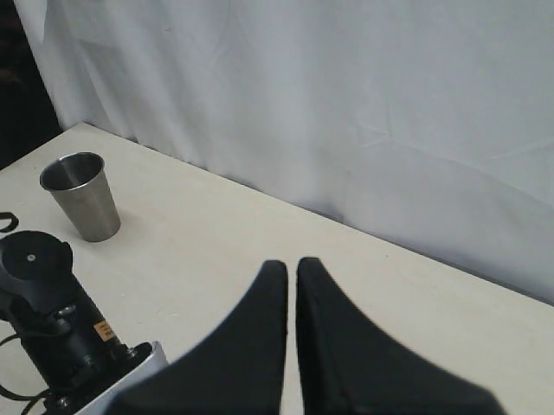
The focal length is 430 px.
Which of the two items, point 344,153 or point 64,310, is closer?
point 64,310

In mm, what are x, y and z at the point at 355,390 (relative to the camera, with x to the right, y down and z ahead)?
(10, 26, 56)

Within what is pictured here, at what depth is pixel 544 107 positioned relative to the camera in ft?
1.46

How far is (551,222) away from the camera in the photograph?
0.52 m

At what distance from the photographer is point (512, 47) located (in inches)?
16.80

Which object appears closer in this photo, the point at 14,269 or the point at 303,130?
the point at 14,269

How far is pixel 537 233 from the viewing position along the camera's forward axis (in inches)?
21.25

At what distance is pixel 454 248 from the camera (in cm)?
62.5

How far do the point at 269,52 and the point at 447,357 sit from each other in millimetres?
450

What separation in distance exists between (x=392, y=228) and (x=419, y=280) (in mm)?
93

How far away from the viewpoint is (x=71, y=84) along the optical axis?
89.6 centimetres

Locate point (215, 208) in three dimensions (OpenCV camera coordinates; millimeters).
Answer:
(-105, 31, 741)

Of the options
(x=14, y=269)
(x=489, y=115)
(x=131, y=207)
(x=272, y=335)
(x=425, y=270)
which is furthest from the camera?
(x=131, y=207)

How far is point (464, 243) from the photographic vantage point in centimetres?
60.9

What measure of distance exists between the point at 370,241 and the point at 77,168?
478 mm

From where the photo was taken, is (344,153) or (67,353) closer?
(67,353)

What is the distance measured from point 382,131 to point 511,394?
0.34 metres

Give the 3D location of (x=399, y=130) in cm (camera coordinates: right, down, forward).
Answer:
(15.9, -7.9, 55.2)

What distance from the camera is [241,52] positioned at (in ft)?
2.00

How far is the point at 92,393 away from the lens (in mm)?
339

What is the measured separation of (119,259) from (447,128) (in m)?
0.51

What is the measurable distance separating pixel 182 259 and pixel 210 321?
0.12m

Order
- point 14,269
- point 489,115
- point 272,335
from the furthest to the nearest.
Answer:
1. point 489,115
2. point 14,269
3. point 272,335
